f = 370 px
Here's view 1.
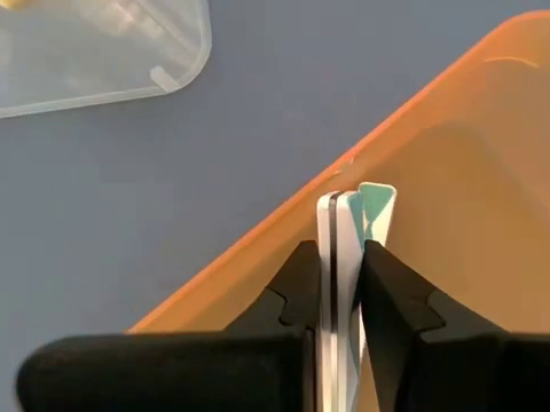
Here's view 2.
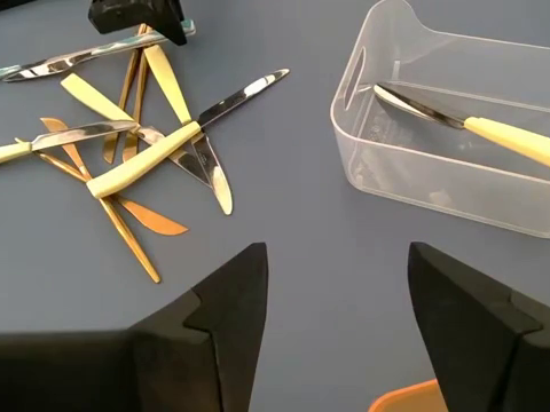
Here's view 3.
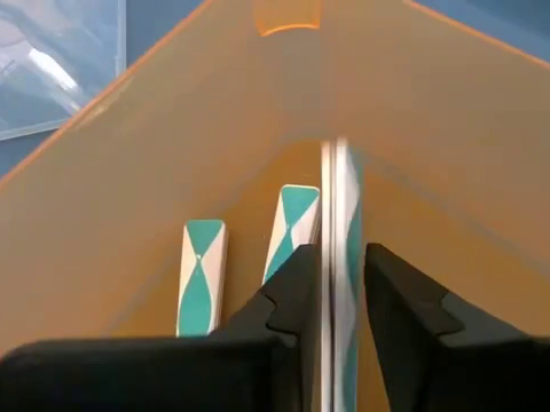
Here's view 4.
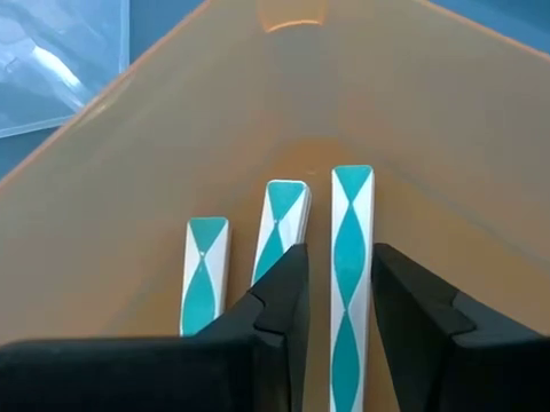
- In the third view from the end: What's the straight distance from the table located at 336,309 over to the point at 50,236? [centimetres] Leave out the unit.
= 25.5
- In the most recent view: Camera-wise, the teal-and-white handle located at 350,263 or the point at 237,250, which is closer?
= teal-and-white handle located at 350,263
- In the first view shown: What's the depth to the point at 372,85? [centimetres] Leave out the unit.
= 15.6
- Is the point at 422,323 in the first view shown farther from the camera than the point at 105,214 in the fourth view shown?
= No.
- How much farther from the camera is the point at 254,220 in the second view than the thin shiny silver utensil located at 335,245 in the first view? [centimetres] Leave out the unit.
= 21.4
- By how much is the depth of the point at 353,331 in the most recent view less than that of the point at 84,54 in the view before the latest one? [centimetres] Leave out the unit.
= 8.8
